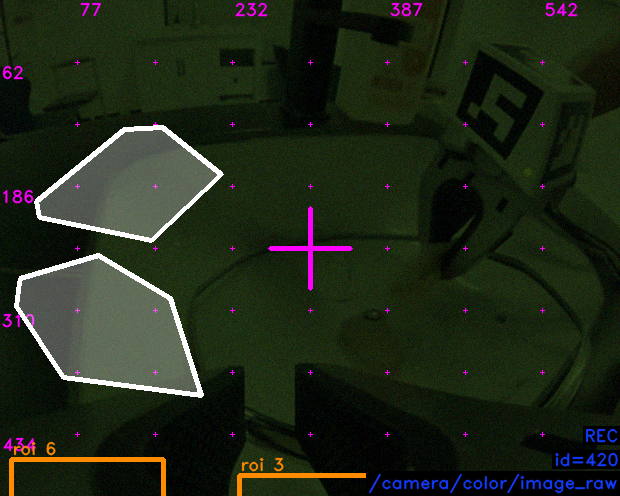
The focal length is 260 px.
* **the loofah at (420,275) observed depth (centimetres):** 22.5
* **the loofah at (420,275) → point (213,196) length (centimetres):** 21.5
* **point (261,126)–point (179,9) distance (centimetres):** 270.2
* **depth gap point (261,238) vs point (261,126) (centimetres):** 5.5
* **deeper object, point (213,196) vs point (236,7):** point (236,7)
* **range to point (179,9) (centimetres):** 168.4
